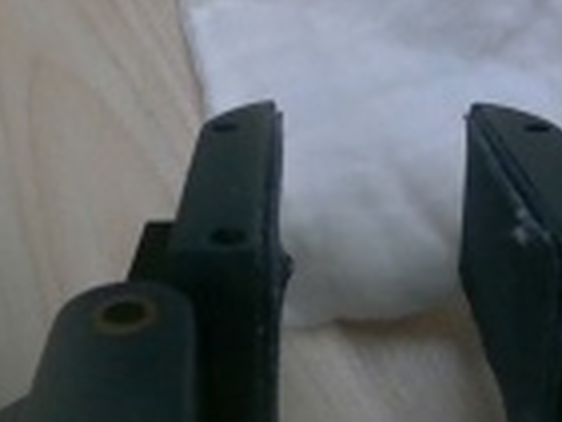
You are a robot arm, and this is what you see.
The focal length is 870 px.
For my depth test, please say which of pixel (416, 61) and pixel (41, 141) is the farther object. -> Pixel (41, 141) is more distant.
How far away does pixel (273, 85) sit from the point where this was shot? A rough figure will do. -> Depth: 0.12 m.
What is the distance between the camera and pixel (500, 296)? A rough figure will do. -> The depth is 0.09 m.
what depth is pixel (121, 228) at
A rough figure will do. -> Roughly 0.13 m from the viewpoint.
